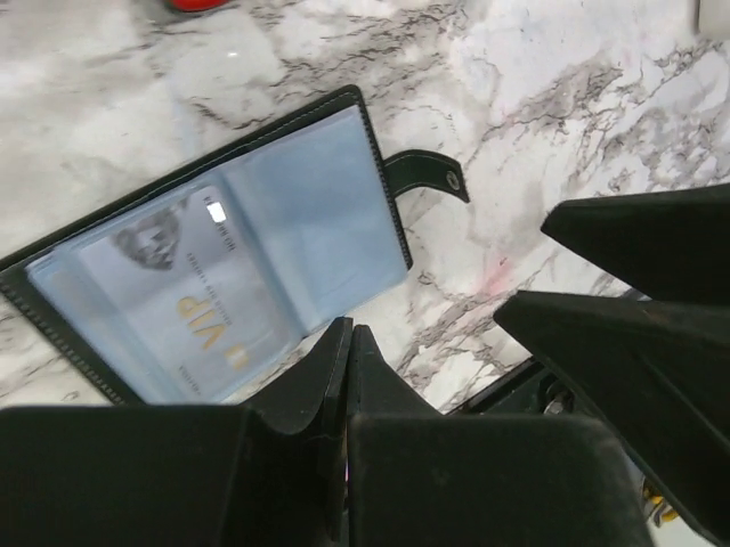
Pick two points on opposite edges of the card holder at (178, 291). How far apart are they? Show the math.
Physical span ≈ 18.6 cm
Edge pixels: (65, 353), (448, 157)
Apparent span = √((448 − 65)² + (353 − 157)²) = 430 px
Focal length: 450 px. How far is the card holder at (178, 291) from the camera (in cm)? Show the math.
Depth = focal length × physical span ÷ apparent span = 450 × 18.6 ÷ 430 = 19.5 cm
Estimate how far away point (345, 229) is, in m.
0.208
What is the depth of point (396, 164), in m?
0.226
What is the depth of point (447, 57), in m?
0.223
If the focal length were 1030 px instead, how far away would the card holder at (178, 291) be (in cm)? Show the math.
Depth = focal length × physical span ÷ apparent span = 1030 × 18.6 ÷ 430 = 44.6 cm
